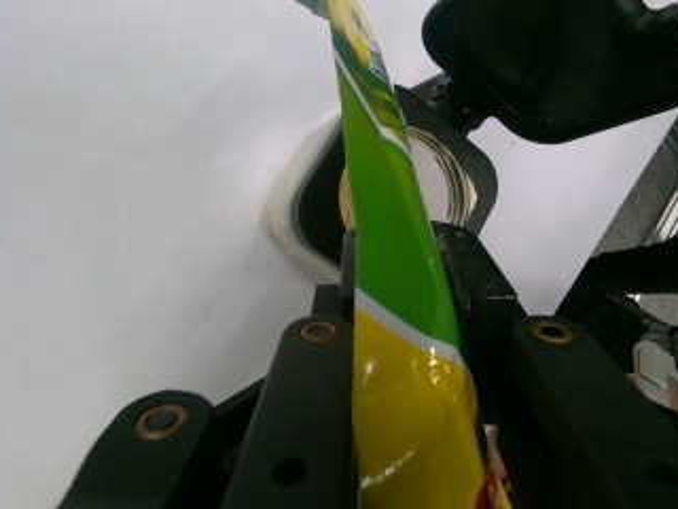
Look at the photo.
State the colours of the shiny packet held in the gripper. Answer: The packet is mainly green and yellow.
Tell me how far into the scene the snack bag at 393,255 sits, measured from the camera. Measure in cm. Leave out the unit. Answer: 7.8
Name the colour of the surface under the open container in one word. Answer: White
Let me know the depth of the spot at 308,200. Measure in cm. Leave out the unit. Answer: 17.1
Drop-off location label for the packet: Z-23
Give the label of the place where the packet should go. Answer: Location Z-23
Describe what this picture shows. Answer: A black gripper holds a shiny green and yellow packet above an open bin-like container with a black rim and a raised black lid, against a white surface.
